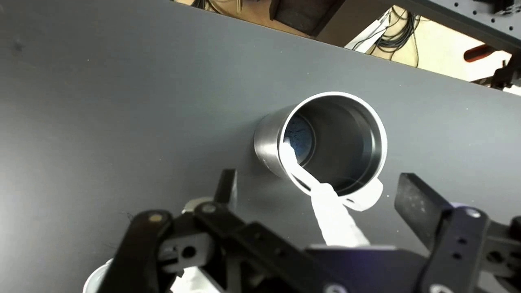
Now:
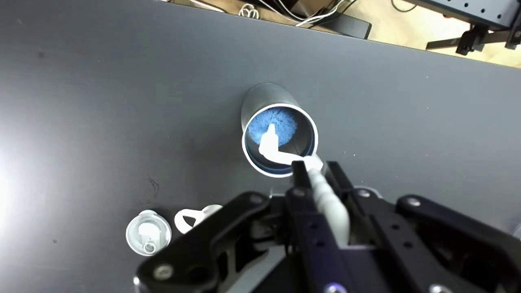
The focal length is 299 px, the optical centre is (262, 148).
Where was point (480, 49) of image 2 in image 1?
[518, 84]
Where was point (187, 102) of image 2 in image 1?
[190, 119]
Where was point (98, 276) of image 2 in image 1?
out of view
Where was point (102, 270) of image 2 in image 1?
out of view
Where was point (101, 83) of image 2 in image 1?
[88, 88]
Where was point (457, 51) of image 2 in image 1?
[492, 87]
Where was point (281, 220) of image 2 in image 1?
on the gripper
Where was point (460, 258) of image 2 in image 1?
on the gripper
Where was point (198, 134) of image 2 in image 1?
[198, 159]
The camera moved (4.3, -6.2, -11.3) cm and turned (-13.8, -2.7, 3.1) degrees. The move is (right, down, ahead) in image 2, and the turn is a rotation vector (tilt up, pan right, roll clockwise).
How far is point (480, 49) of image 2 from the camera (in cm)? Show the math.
Same point in image 1: (518, 84)
Lens distortion: small
Without the rotation = (518, 84) rotated by (13.8, 2.7, -3.1) degrees = (564, -19)
Disparity in x = 564 - 480 = 84 px
Pixels from centre = 564 - 262 = 302 px
Depth = (focal length × move right - pixels from centre × move ahead) / disparity = (299 × 4.3 - 302 × (-11.3)) / 84 = (1285.7 - (-3412.6)) / 84 = 4698.3 / 84 = 55.9 cm
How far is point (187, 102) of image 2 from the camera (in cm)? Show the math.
Same point in image 1: (190, 119)
Lens distortion: small
Without the rotation = (190, 119) rotated by (13.8, 2.7, -3.1) degrees = (198, 48)
Disparity in y = 48 - 102 = -54 px
Pixels from centre = 48 - 148 = -100 px
Depth = (focal length × move down - pixels from centre × move ahead) / disparity = (299 × (-6.2) - (-100) × (-11.3)) / (-54) = (-1853.8 - 1130) / (-54) = -2983.8 / (-54) = 55.3 cm
